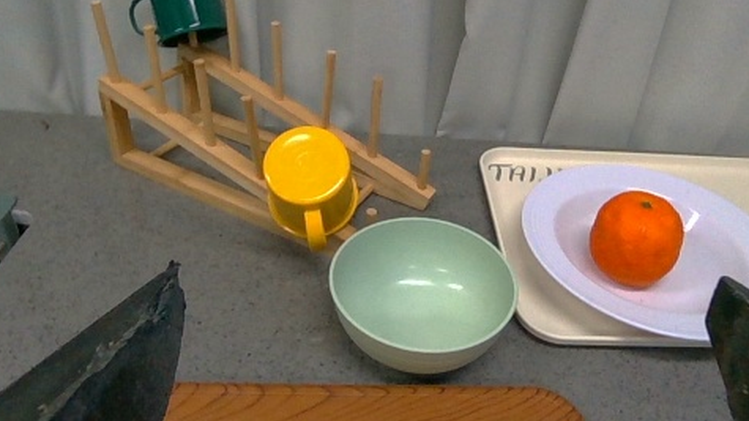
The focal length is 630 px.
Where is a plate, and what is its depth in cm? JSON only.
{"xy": [727, 242], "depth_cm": 59.2}
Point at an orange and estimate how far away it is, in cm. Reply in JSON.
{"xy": [637, 234], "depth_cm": 50.1}
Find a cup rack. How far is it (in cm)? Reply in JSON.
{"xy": [210, 134], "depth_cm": 57.3}
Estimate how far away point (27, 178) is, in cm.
63.4
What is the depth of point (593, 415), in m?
0.43
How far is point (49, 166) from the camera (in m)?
0.65
